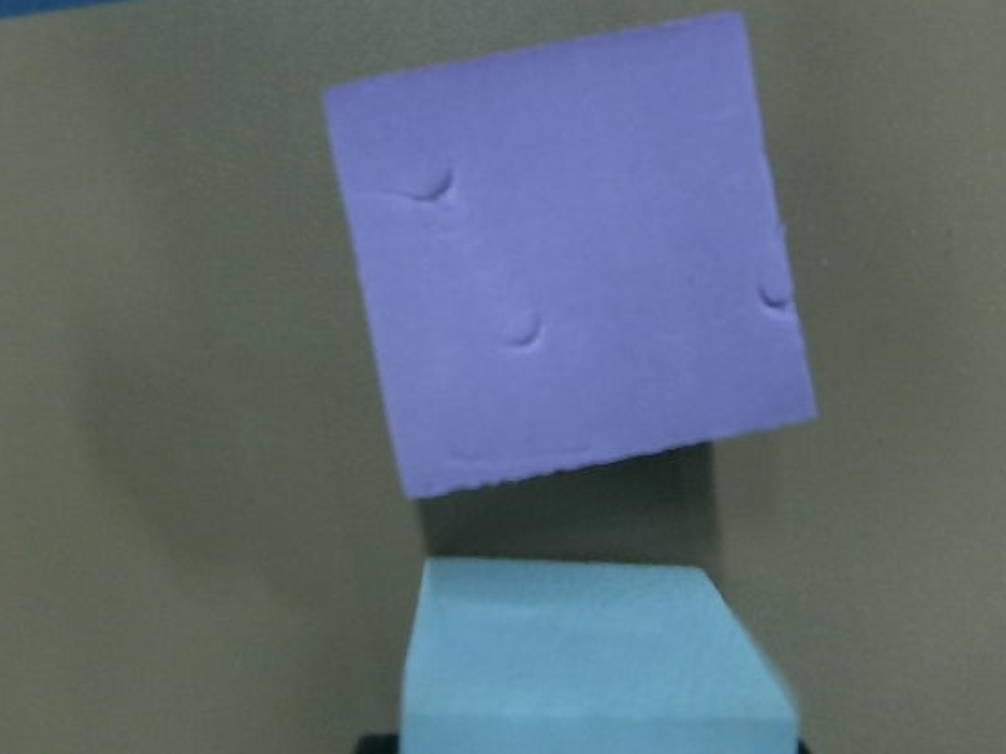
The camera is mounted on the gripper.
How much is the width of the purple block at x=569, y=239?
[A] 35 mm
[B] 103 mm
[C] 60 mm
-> [C] 60 mm
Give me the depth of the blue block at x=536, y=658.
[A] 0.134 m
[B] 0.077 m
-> [A] 0.134 m
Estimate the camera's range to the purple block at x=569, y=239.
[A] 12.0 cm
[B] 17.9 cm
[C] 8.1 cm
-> [A] 12.0 cm
